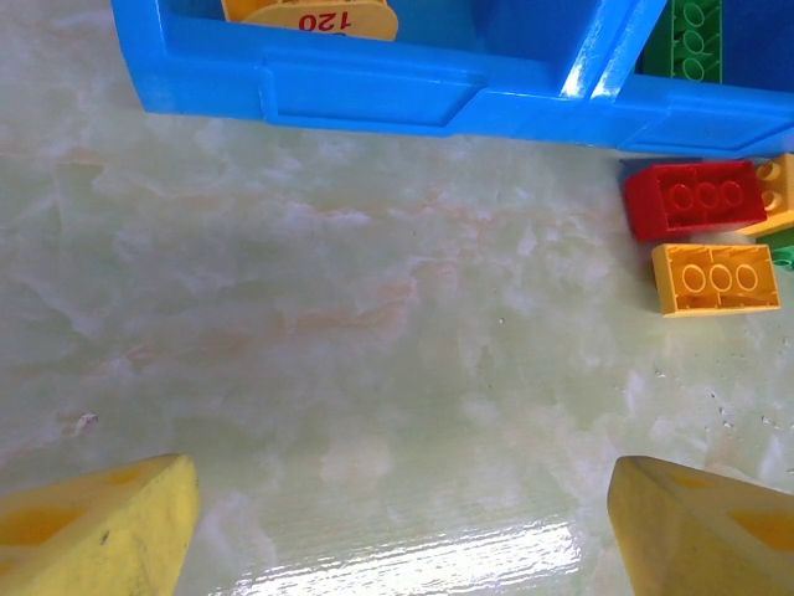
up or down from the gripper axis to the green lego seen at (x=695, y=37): Up
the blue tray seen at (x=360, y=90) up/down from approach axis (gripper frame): 2.1 inches up
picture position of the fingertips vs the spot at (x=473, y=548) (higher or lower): Higher
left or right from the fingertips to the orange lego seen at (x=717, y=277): Right
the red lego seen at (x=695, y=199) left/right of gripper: Right
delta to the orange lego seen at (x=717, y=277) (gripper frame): 5.9 inches right, 1.3 inches down, 5.6 inches forward
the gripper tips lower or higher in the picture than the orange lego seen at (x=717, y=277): Lower
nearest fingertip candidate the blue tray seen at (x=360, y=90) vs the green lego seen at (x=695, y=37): The blue tray
